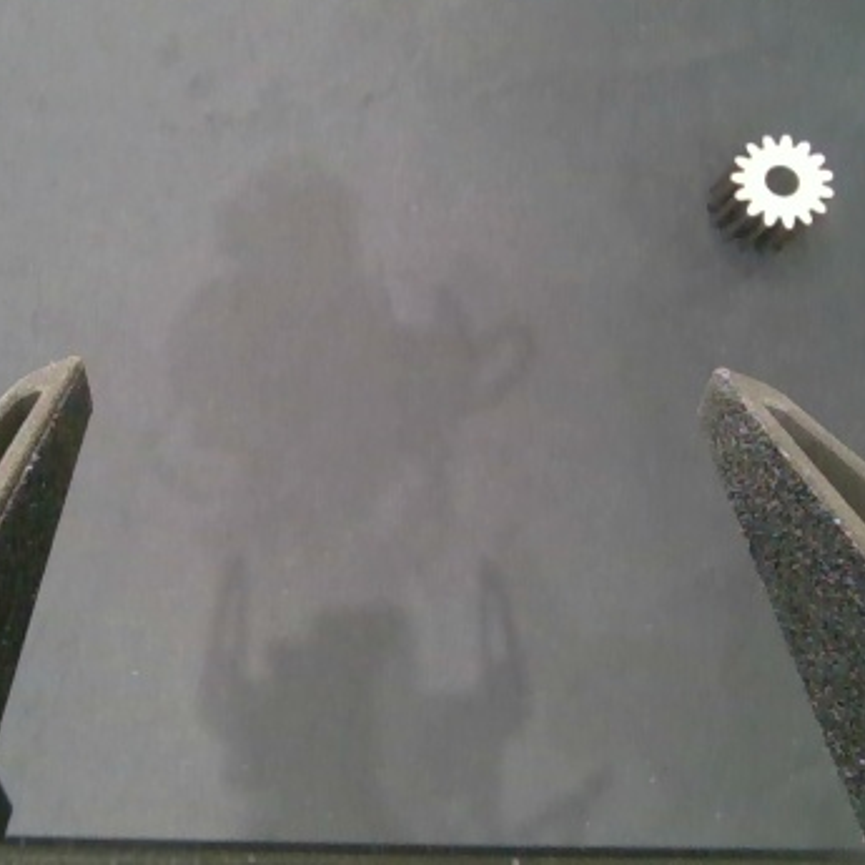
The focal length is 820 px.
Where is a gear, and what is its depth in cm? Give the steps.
Pixel: (770, 191)
Opposite edges: (736, 162), (811, 225)
Span in the image = sqrt((811 - 736)**2 + (225 - 162)**2) = 98 px
Real span ~ 4.0 cm
Depth = focal length * real span / span in the image = 820 * 4.0 / 98 = 33.5 cm
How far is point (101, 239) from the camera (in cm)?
36.7
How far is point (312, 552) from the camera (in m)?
0.340
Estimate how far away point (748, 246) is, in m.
0.362
